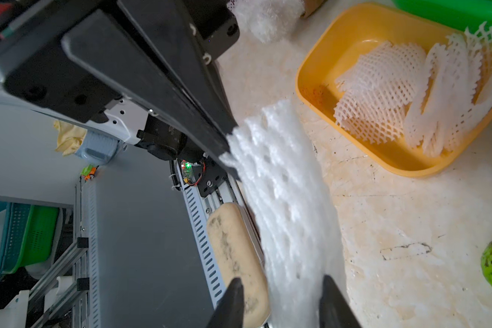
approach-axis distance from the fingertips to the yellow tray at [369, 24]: 36.6 centimetres.
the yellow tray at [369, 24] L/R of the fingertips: Right.
